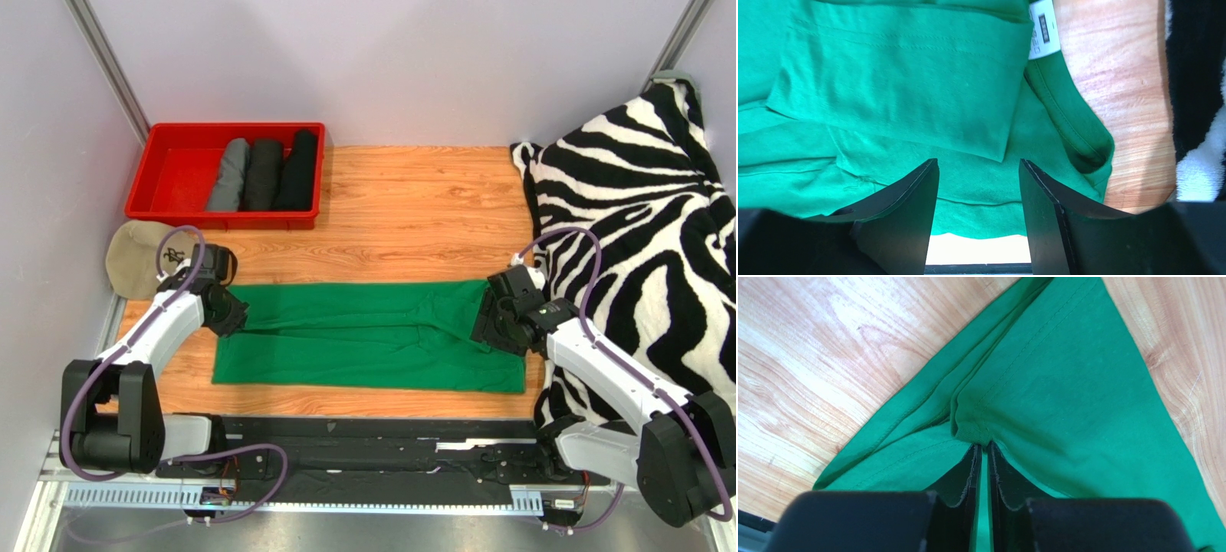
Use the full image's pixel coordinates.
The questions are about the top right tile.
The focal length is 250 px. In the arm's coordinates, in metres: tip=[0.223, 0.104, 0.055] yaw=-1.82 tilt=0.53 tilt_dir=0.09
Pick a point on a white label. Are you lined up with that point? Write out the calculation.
White label: at (1041, 27)
Spot straight below the gripper: (984, 149)
Error right in the image ≈ 0.033 m
Error up in the image ≈ 0.078 m
Image right, in the arm's axes = (cos(yaw), sin(yaw)) = (cos(-1.82), sin(-1.82)) = (-0.247, -0.969)
Image up, in the arm's axes = (-sin(yaw), cos(yaw)) = (0.969, -0.247)
Move = error right × image right + error up × image up = 0.033 × (-0.247, -0.969) + 0.078 × (0.969, -0.247) = (0.067, -0.051) m
New position = tip + move = (0.223, 0.104) + (0.067, -0.051) = (0.290, 0.053) m
Distance to move = √(0.067² + (-0.051)²) = 0.084 m
Lined up (within 0.02 m)? 0.084 ≥ 0.02, so no
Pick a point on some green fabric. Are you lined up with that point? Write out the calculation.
Green fabric: at (909, 74)
Spot straight below the gripper: (984, 149)
Error right in the image ≈ -0.049 m
Error up in the image ≈ 0.050 m
Image right, in the arm's axes = (cos(yaw), sin(yaw)) = (cos(-1.82), sin(-1.82)) = (-0.247, -0.969)
Image up, in the arm's axes = (-sin(yaw), cos(yaw)) = (0.969, -0.247)
Move = error right × image right + error up × image up = -0.049 × (-0.247, -0.969) + 0.050 × (0.969, -0.247) = (0.061, 0.035) m
New position = tip + move = (0.223, 0.104) + (0.061, 0.035) = (0.284, 0.139) m
Distance to move = √(0.061² + 0.035²) = 0.070 m
Lined up (within 0.02 m)? 0.070 ≥ 0.02, so no
